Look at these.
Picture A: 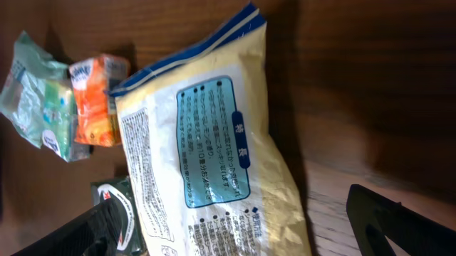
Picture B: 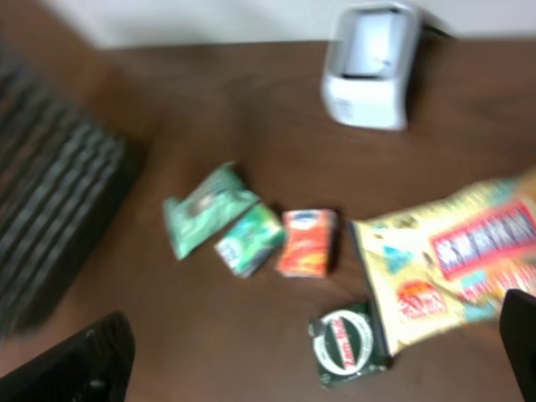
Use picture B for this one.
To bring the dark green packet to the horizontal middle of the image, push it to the left.
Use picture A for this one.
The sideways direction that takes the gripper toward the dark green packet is left.
